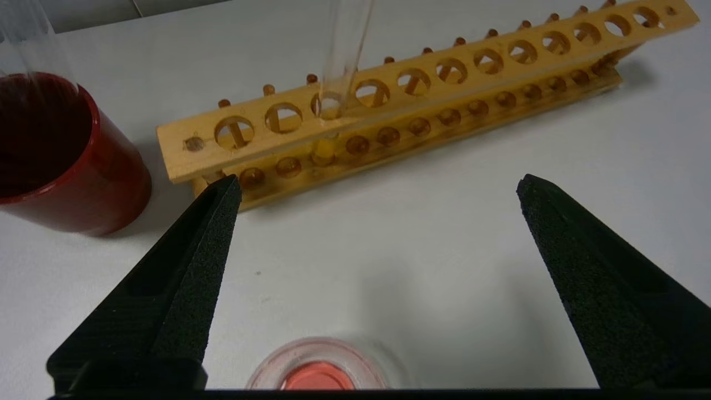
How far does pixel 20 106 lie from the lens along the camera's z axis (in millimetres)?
205

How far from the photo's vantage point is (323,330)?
0.256 metres

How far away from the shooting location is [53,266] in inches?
9.98

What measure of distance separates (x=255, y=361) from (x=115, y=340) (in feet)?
0.661

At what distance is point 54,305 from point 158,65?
21.0 centimetres

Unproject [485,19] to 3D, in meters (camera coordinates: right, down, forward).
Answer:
(0.142, -0.190, 0.380)

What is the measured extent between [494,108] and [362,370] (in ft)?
0.812

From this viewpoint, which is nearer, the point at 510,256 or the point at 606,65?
the point at 510,256

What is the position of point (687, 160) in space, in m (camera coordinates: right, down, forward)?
(0.324, -0.035, 0.342)

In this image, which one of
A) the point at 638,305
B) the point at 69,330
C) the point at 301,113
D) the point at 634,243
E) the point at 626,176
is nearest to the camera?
the point at 638,305

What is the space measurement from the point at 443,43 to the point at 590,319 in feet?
1.099

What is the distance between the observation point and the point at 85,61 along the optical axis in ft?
1.034

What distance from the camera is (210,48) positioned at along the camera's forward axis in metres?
0.332

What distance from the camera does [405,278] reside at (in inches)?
10.85

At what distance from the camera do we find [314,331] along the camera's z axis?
25.5cm

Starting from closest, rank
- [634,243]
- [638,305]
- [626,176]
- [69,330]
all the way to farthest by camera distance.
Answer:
[638,305] < [69,330] < [634,243] < [626,176]

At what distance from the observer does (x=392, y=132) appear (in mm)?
304

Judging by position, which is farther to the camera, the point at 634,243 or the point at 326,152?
the point at 634,243

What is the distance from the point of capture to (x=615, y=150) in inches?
13.31

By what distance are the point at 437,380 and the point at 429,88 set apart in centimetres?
20.2

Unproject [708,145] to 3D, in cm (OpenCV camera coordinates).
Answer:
(35.2, -5.1, 35.1)

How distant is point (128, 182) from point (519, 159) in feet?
1.032

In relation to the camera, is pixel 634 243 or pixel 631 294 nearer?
pixel 631 294
